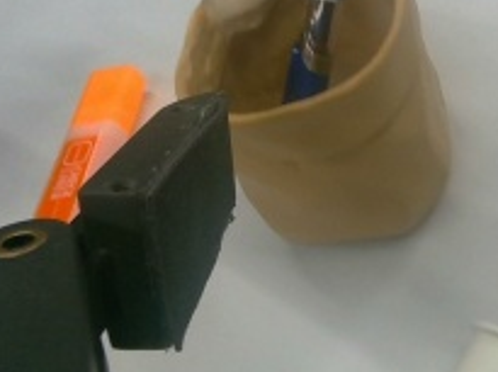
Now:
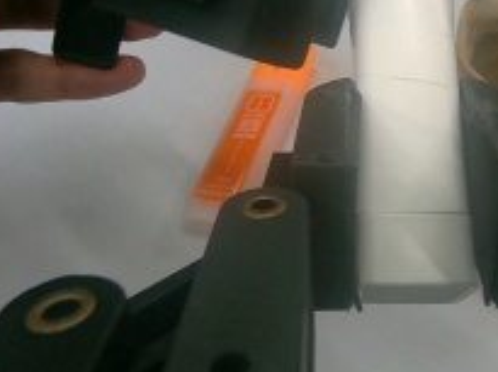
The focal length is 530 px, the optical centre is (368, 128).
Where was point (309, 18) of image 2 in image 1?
moved
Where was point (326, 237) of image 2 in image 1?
on the gripper
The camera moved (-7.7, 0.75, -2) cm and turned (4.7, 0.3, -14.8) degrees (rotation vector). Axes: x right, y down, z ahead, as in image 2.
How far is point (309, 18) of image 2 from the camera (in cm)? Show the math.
In image 1: it moved, so can't triangulate
Depth ~ 9.7 cm
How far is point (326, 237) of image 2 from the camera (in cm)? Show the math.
In image 1: it moves with the camera, so can't triangulate
Depth ~ 6.8 cm
